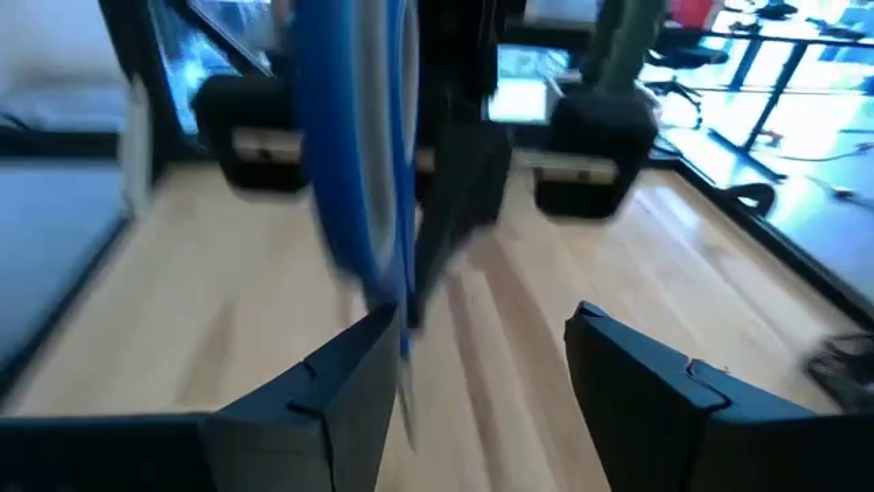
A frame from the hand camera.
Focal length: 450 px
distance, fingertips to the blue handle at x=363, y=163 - 0.05m
